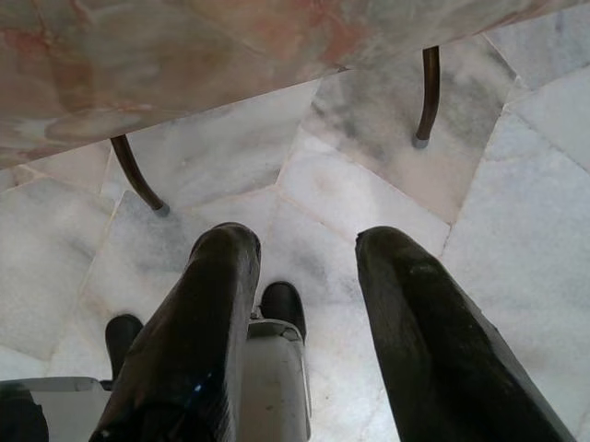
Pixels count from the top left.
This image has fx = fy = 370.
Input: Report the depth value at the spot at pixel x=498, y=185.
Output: The camera is separated from the spot at pixel x=498, y=185 by 0.644 meters.
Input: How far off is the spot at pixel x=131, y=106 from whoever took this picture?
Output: The estimated depth of the spot at pixel x=131, y=106 from the camera is 0.354 meters.
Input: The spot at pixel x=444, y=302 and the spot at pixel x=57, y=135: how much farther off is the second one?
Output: The front-to-back separation from the spot at pixel x=444, y=302 back to the spot at pixel x=57, y=135 is 0.306 meters.
